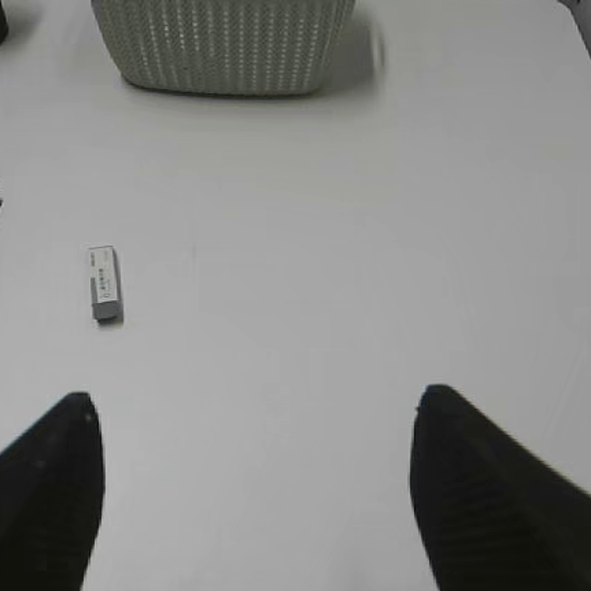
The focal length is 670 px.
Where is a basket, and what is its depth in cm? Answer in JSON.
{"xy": [225, 43], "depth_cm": 49.5}
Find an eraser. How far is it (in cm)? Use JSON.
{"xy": [103, 283], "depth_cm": 41.1}
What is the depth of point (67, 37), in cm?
58.2
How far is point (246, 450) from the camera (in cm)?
35.8
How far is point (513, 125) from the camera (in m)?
0.528
